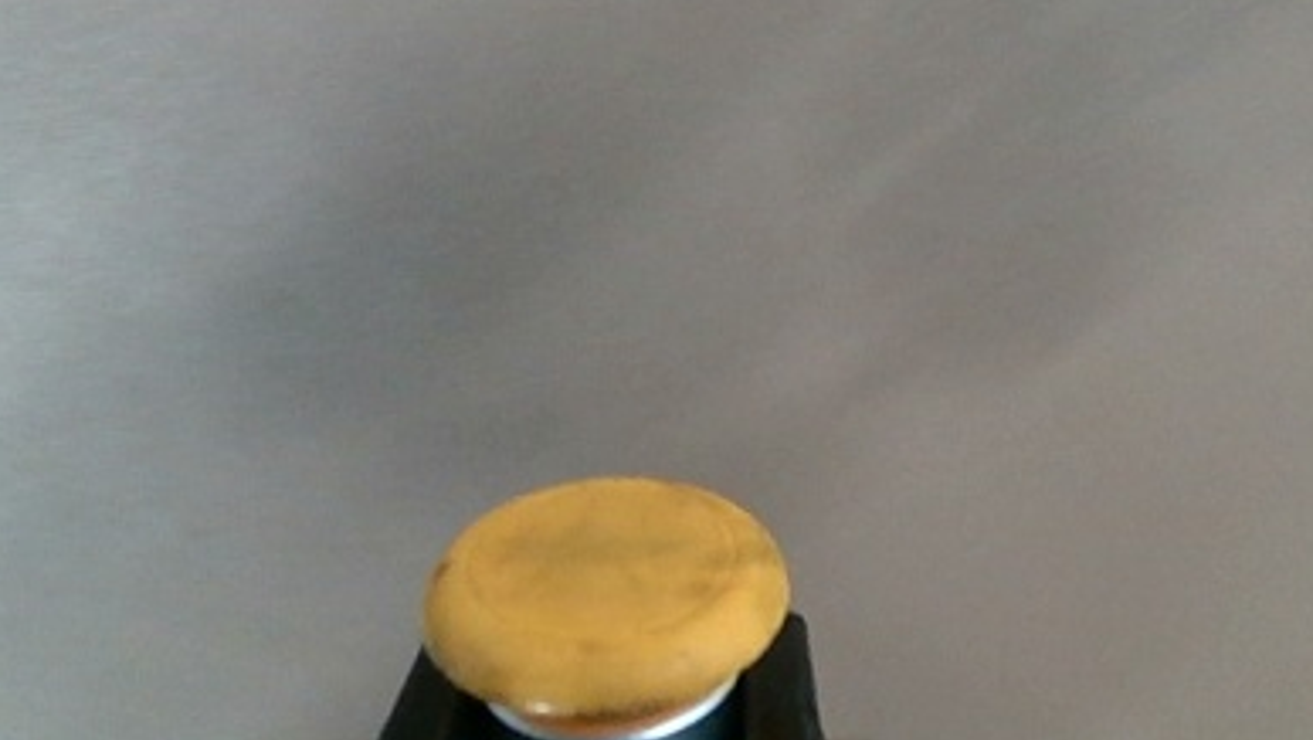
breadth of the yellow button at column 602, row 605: 39mm.
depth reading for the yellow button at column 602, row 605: 138mm.
